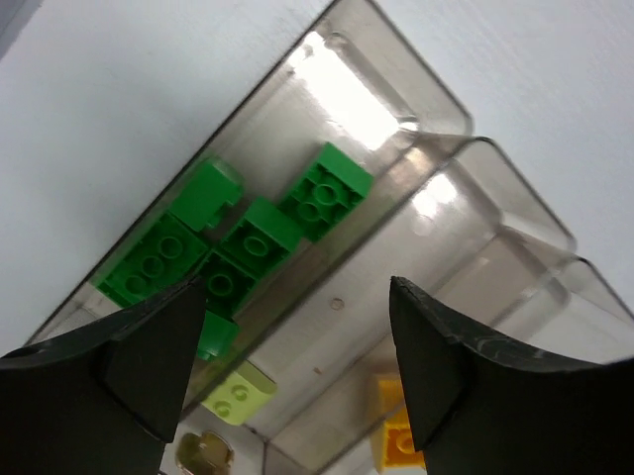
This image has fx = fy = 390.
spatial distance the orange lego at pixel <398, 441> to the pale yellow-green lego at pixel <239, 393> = 10.0 cm
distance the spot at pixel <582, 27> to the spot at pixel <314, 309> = 22.1 cm
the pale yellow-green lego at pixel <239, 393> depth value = 23.8 cm
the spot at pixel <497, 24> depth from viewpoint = 20.8 cm
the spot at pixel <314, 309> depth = 24.9 cm
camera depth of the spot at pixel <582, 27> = 21.1 cm
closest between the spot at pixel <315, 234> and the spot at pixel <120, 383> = the spot at pixel <120, 383>
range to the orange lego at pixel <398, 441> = 23.0 cm
